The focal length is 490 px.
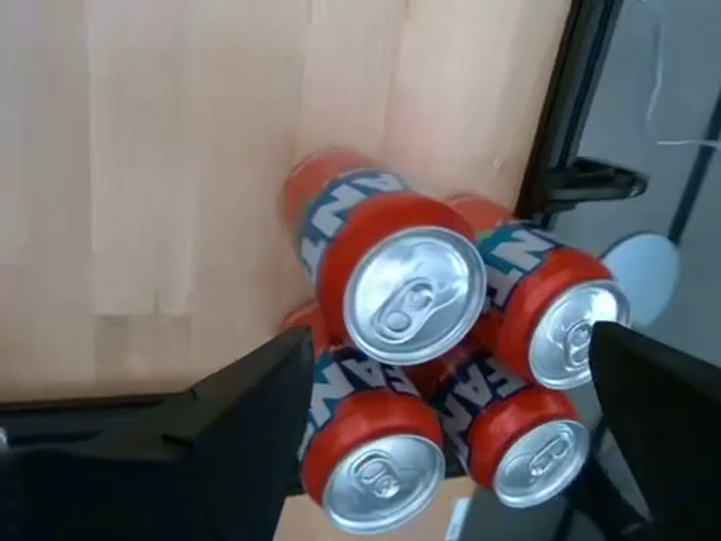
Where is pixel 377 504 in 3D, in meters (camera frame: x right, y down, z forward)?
(0.008, 0.104, 0.218)

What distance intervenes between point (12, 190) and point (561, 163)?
0.300 metres

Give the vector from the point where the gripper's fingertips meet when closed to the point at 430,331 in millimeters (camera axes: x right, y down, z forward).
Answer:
(8, 5, 85)

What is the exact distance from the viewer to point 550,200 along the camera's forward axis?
0.300 meters

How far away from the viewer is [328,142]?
0.279 meters

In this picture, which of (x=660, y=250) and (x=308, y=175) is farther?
(x=660, y=250)

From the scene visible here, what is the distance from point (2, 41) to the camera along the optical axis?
225 millimetres

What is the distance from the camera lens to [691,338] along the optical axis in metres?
1.829

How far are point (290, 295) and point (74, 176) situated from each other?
0.422ft

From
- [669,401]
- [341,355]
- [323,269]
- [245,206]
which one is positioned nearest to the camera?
[669,401]

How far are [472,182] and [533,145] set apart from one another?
0.155ft

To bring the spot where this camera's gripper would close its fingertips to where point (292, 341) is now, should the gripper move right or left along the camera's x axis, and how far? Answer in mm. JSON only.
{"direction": "left", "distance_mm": 33}

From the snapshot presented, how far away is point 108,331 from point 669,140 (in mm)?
1610

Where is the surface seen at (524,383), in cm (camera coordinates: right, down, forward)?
(8.3, 5.7, 24.2)

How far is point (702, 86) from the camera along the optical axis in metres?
1.364

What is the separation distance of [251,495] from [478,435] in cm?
18.5

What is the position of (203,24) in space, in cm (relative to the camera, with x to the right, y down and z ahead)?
(-7.5, -11.8, 24.1)

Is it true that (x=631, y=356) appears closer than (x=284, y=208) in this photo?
Yes

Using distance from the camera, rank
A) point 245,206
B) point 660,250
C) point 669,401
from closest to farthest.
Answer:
point 669,401, point 245,206, point 660,250

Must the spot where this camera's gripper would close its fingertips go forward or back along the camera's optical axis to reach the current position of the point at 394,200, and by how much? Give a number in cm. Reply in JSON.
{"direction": "forward", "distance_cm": 7.9}

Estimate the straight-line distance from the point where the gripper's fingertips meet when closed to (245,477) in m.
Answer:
0.051

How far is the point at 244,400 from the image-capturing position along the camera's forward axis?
2.96 inches

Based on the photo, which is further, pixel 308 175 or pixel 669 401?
pixel 308 175

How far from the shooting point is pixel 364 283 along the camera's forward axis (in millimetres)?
180

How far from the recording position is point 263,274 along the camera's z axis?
0.300 m

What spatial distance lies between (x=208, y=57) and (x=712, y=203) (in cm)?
183.5

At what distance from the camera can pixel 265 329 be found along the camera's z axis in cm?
31.5
